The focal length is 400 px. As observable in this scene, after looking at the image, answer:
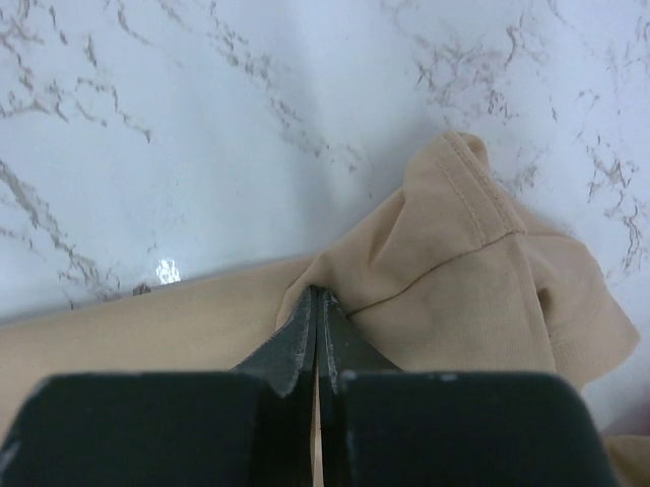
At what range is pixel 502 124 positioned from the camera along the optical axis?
0.152m

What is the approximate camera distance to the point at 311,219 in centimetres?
15.2

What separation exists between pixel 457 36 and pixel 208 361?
15.5 centimetres

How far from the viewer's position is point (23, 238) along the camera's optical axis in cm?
14.6

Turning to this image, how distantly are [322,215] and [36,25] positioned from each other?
120 mm

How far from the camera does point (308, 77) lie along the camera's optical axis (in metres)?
0.145

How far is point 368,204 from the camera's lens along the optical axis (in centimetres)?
15.2

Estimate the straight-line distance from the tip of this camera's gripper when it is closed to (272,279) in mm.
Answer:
19

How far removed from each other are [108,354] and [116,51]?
0.365 ft

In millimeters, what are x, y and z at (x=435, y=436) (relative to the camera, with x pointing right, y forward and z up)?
(9, 31, -15)

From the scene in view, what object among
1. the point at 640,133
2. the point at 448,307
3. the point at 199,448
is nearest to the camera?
the point at 199,448

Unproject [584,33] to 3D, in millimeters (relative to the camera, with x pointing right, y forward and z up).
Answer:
(99, 149, 80)

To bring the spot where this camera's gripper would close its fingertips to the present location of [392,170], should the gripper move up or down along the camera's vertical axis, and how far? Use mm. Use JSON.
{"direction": "up", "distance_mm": 49}

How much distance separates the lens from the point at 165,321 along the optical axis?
0.150 meters

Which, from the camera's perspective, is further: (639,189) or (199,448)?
(639,189)

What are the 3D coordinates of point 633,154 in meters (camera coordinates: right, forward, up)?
(0.124, 0.157, 0.036)

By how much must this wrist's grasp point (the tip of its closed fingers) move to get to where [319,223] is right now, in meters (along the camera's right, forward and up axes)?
(0.000, 0.003, 0.029)

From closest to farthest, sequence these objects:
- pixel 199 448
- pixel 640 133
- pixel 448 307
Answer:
pixel 199 448
pixel 448 307
pixel 640 133

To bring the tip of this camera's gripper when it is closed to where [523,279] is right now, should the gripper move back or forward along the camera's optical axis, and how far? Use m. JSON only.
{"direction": "back", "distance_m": 0.021}

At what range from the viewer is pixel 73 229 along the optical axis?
0.482ft

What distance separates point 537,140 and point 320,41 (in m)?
0.091

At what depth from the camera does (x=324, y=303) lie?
0.129 meters

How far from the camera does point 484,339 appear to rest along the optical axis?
13.2cm

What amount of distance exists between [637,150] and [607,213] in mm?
27

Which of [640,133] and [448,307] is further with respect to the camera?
[640,133]

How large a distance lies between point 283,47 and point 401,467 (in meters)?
0.145

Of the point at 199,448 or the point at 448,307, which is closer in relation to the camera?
the point at 199,448
